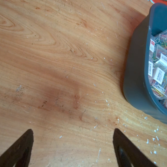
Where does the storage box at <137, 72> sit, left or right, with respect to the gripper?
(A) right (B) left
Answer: A
